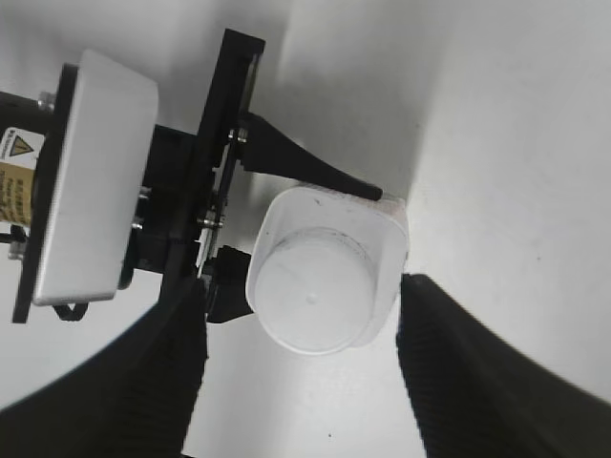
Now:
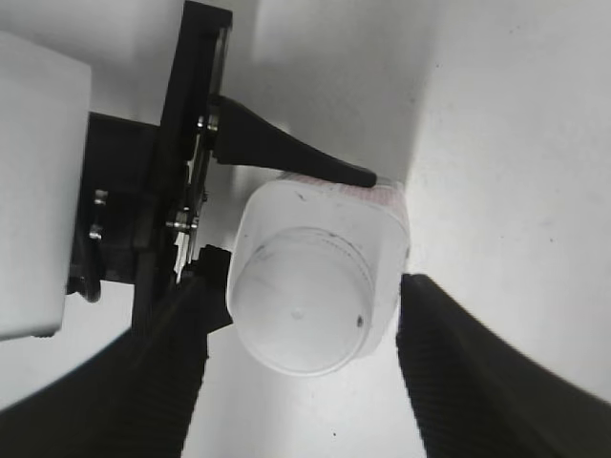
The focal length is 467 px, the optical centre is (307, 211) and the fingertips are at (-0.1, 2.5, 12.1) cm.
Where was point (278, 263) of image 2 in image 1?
[296, 255]
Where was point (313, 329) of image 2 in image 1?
[324, 313]
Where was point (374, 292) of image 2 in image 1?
[376, 287]
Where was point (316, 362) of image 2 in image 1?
[323, 341]
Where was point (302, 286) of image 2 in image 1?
[317, 275]
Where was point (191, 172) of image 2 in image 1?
[219, 177]
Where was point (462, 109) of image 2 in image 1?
[460, 137]
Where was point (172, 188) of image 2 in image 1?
[204, 189]
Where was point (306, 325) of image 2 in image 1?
[318, 310]
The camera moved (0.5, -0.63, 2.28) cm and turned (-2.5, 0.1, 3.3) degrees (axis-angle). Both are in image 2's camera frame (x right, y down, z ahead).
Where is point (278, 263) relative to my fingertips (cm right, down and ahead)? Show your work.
In image 1: (296, 255)
Lens distortion: small
Corrected for the turn = (296, 255) rotated by (2.5, -0.1, -3.3) degrees = (297, 235)
Disparity in y = 235 - 263 = -28 px
Pixels from centre = 235 - 211 = 24 px
Depth = (focal length * move down - pixels from centre * move ahead) / disparity = (467 * (-0.63) - 24 * 2.28) / (-28) = (-294.21 - 54.72) / (-28) = -348.93 / (-28) = 12.5 cm
Right of the camera = (x - centre x) * depth / focal length = (278 - 307) * 12.5 / 467 = -0.8 cm
Down from the camera = (y - centre y) * depth / focal length = (263 - 211) * 12.5 / 467 = 1.4 cm
From the fingertips = (right, down, depth) - fingertips = (-0.8, 1.4, 12.5) - (-0.1, 2.5, 12.1) = (-0.7, -1.1, 0.4) cm
Between the fingers? maybe
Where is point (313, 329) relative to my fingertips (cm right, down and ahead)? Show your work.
In image 1: (324, 313)
Lens distortion: small
Corrected for the turn = (324, 313) rotated by (2.5, -0.1, -3.3) degrees = (328, 291)
Disparity in y = 291 - 329 = -38 px
Pixels from centre = 291 - 211 = 80 px
Depth = (focal length * move down - pixels from centre * move ahead) / disparity = (467 * (-0.63) - 80 * 2.28) / (-38) = (-294.21 - 182.4) / (-38) = -476.61 / (-38) = 12.5 cm
Right of the camera = (x - centre x) * depth / focal length = (313 - 307) * 12.5 / 467 = 0.2 cm
Down from the camera = (y - centre y) * depth / focal length = (329 - 211) * 12.5 / 467 = 3.2 cm
From the fingertips = (right, down, depth) - fingertips = (0.2, 3.2, 12.5) - (-0.1, 2.5, 12.1) = (0.3, 0.7, 0.4) cm
Between the fingers? yes
